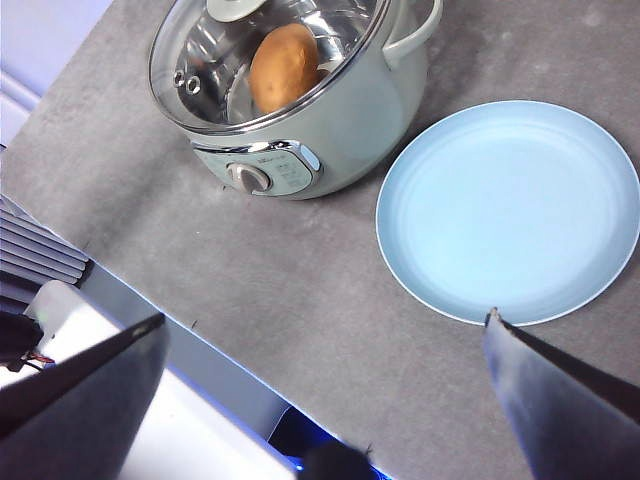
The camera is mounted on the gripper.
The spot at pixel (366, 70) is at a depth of 346 mm.
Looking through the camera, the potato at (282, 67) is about 413 mm away.
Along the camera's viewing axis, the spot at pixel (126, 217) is 567 mm out.
